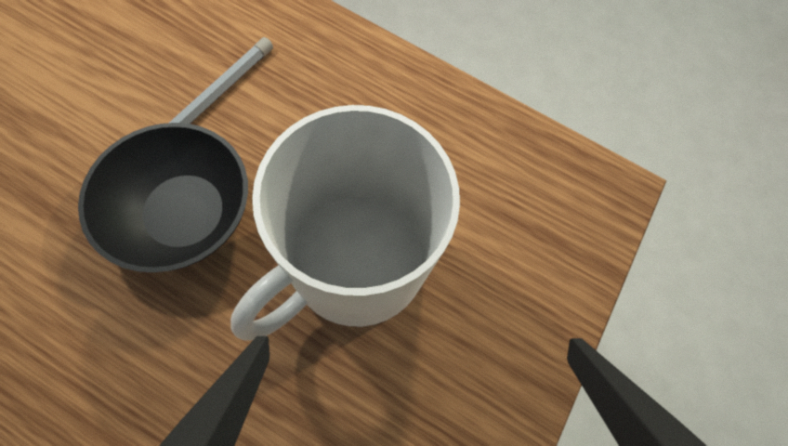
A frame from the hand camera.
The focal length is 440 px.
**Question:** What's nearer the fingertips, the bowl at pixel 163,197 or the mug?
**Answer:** the mug

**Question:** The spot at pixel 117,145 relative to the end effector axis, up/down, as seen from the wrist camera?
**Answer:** up: 1.9 in

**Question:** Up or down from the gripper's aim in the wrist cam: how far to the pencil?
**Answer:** up: 3.5 in

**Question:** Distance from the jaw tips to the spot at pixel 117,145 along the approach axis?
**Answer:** ~6.1 in

